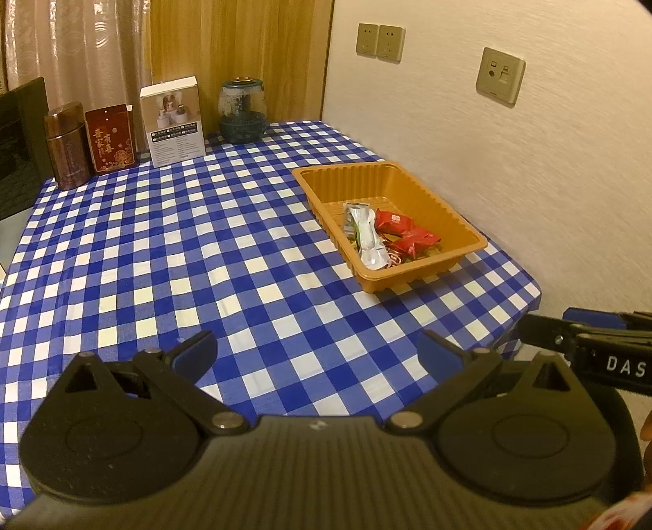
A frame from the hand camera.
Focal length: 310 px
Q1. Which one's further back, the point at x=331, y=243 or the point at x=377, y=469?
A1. point at x=331, y=243

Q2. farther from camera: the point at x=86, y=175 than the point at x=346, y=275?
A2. yep

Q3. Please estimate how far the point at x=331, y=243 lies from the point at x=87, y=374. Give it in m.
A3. 0.407

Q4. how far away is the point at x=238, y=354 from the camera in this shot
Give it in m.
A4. 0.311

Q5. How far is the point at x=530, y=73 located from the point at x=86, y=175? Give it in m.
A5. 0.921

